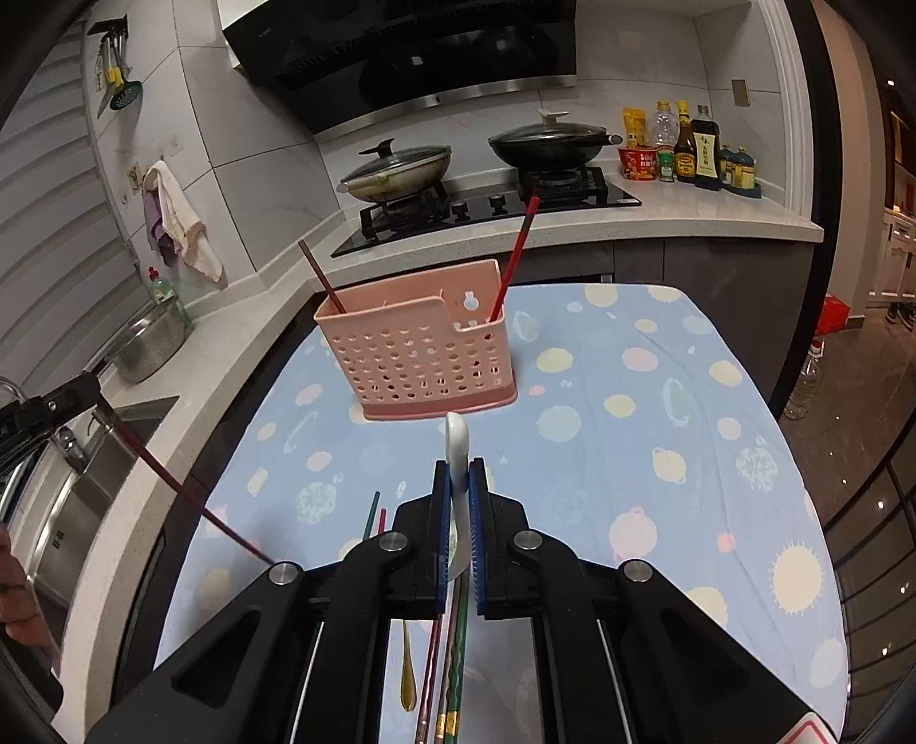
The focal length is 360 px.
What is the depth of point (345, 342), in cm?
34.3
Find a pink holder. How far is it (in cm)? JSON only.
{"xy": [415, 344], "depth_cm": 33.8}
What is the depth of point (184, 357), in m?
0.623
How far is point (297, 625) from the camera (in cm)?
5.1
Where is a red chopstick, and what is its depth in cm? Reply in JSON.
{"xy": [536, 200], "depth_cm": 30.2}
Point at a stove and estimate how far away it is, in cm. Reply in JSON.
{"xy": [434, 210], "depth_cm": 87.4}
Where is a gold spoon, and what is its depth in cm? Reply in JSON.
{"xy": [408, 685], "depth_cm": 18.7}
